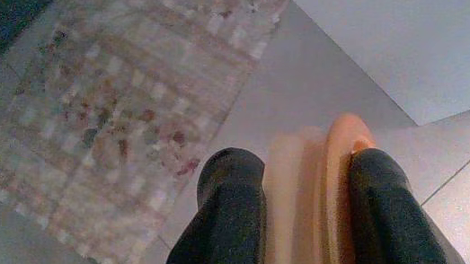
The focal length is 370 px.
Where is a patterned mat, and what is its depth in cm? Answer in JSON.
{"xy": [123, 92], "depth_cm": 71.9}
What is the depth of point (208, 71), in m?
0.704
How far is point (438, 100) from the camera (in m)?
0.508
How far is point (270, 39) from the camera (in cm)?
69.5
